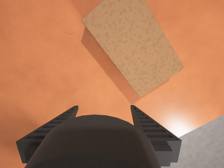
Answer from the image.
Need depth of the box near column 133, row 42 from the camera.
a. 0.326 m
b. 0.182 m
b.
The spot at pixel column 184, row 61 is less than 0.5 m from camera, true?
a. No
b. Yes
b.
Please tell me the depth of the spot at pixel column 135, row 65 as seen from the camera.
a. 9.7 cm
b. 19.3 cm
b.
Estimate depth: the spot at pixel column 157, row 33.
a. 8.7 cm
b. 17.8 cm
b.
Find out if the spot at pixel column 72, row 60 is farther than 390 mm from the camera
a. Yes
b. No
b.
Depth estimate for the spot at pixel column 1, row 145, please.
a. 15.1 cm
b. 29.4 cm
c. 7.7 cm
b.
